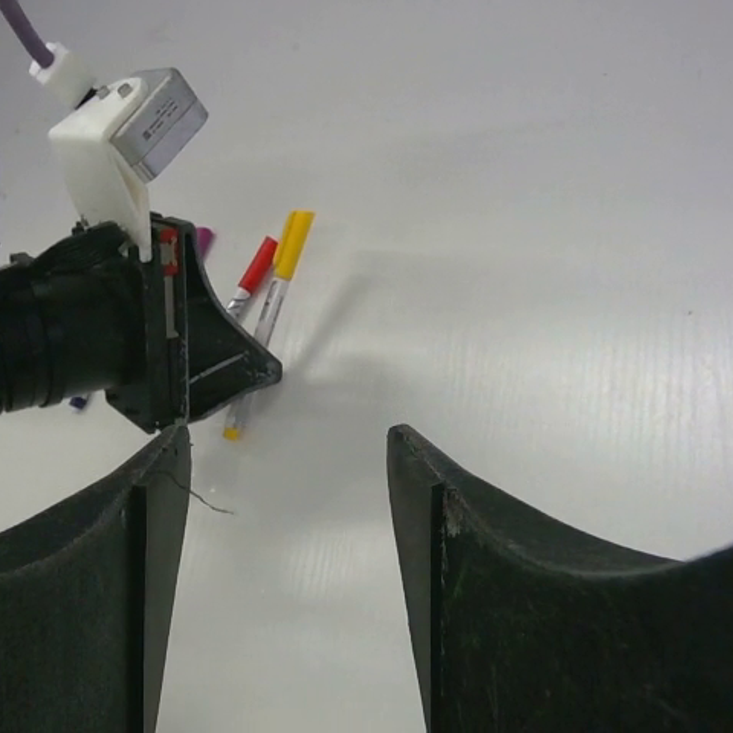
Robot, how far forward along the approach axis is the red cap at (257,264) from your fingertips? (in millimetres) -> Along the tool axis, the red cap at (257,264) sits beyond the tool tip by 221 millimeters.
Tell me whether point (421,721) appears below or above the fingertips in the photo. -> In the photo, point (421,721) is below the fingertips.
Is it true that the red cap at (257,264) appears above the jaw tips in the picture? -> Yes.
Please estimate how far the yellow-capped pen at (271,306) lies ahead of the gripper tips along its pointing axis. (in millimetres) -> Along where the gripper points, the separation between its tips and the yellow-capped pen at (271,306) is 188 millimeters.
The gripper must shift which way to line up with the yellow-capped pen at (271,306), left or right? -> From the hand's current position, the yellow-capped pen at (271,306) is to the left.
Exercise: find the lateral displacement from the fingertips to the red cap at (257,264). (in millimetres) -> I need to move sideways to line up with the red cap at (257,264), and the move is 22 millimeters to the left.
